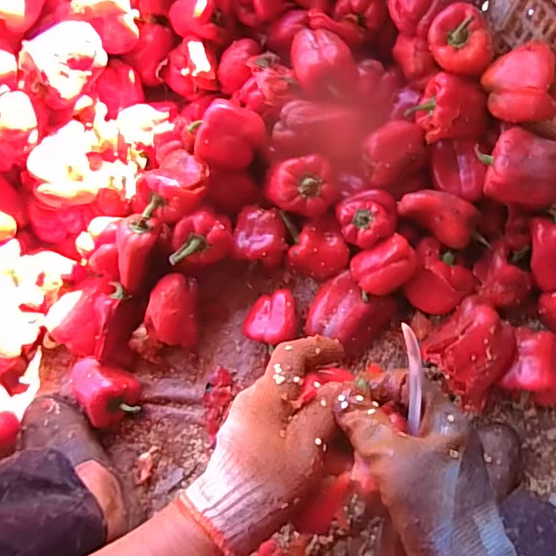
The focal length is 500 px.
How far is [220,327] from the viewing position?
80.9 centimetres

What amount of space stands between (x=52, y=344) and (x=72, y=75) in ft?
1.323

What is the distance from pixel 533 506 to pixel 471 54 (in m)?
0.562

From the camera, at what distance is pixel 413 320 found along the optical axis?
76.5 centimetres

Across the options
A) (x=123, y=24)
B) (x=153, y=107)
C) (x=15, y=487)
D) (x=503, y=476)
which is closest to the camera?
(x=15, y=487)

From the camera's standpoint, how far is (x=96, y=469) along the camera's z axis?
69.6 centimetres

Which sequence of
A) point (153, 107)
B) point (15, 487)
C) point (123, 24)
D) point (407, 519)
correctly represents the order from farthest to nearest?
point (153, 107)
point (123, 24)
point (15, 487)
point (407, 519)

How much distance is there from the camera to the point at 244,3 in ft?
2.587

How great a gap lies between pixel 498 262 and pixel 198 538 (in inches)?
22.94

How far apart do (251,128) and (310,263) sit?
21.7cm

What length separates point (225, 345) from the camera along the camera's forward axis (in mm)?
805

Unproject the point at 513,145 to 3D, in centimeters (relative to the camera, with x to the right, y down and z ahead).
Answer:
(31.5, -17.7, 63.5)

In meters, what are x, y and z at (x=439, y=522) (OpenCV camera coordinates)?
(0.090, 0.134, 0.290)

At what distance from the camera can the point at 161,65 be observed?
83.1cm

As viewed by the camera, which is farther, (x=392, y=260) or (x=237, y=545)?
(x=392, y=260)

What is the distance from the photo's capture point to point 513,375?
685mm

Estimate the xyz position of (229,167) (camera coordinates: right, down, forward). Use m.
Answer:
(-0.071, -0.164, 0.722)

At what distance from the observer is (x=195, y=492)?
0.340 metres

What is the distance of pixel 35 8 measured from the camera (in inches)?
29.28

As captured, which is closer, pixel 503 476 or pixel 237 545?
pixel 237 545

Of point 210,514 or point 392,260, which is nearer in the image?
point 210,514

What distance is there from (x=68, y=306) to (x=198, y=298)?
19.3cm
